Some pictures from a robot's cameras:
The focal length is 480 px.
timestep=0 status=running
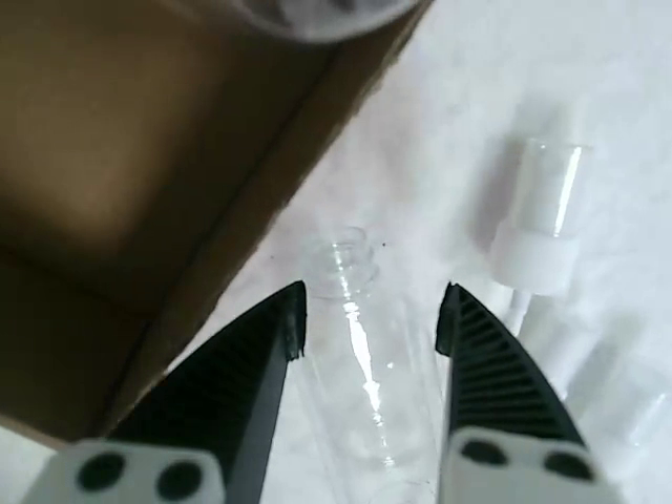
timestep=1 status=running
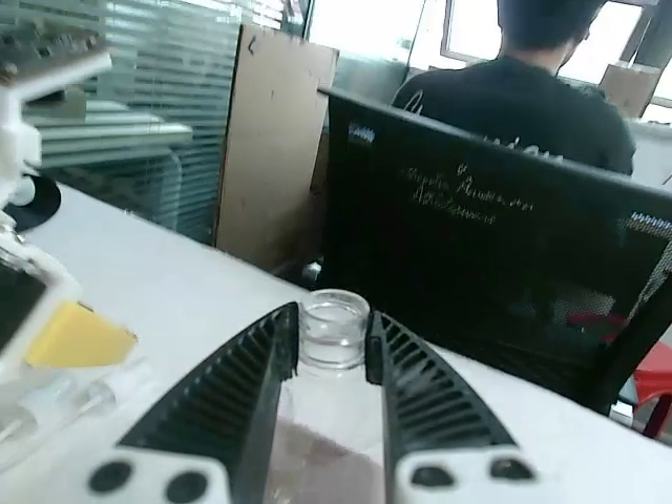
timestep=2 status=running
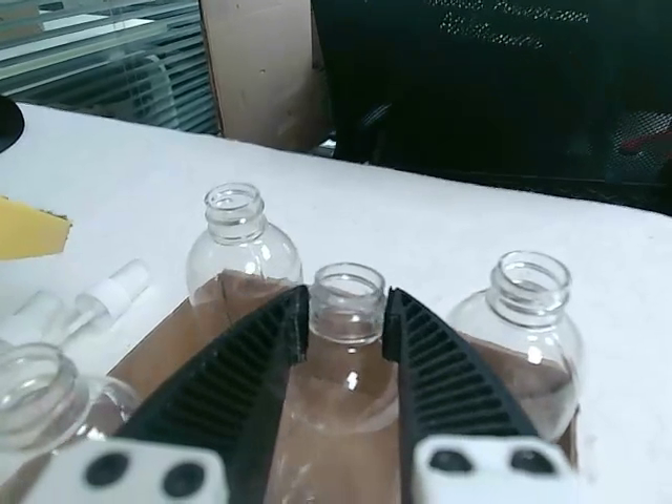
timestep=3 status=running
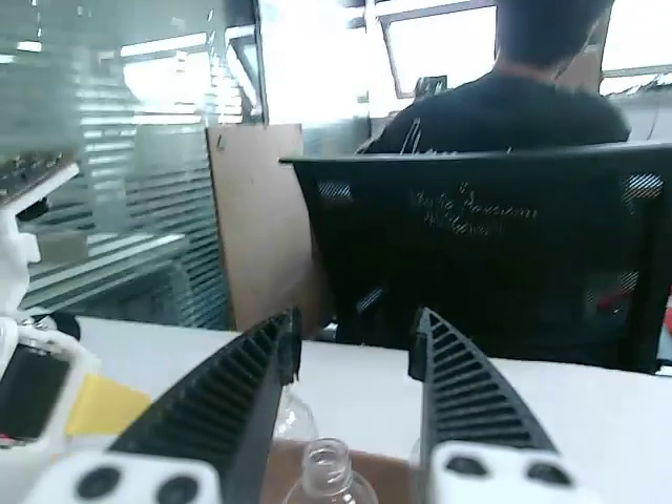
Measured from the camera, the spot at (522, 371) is 18in away.
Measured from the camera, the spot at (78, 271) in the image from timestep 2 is 12in away.
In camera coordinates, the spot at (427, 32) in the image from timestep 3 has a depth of 72in.
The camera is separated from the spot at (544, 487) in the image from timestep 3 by 3in.
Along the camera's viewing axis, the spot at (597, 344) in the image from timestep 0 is 7in out.
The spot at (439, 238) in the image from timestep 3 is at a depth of 23in.
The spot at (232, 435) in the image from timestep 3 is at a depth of 3in.
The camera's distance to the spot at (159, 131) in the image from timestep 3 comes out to 41in.
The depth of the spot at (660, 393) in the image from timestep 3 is 15in.
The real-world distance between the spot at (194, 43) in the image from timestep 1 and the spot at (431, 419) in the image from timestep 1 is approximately 41in.
